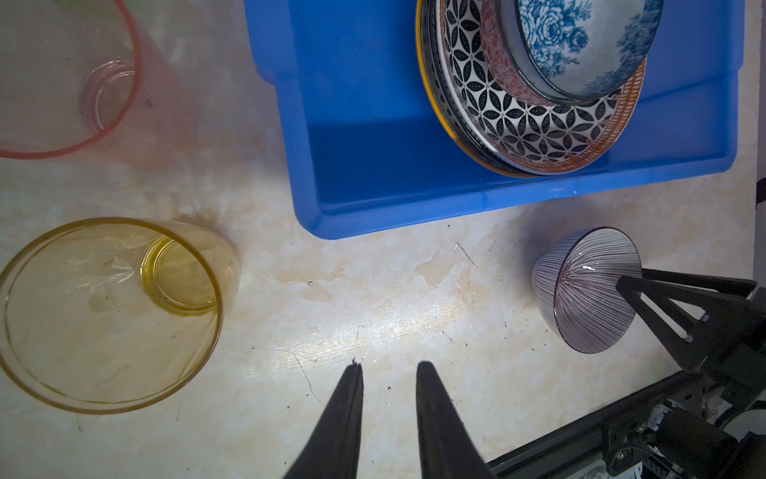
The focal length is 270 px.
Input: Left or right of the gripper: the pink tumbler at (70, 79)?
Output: Left.
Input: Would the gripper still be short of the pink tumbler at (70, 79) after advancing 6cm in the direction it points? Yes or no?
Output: Yes.
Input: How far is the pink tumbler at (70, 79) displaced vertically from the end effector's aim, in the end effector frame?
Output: Up 9.1cm.
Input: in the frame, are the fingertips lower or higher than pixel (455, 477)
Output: Higher.
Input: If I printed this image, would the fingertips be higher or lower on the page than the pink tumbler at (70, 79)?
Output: Lower.
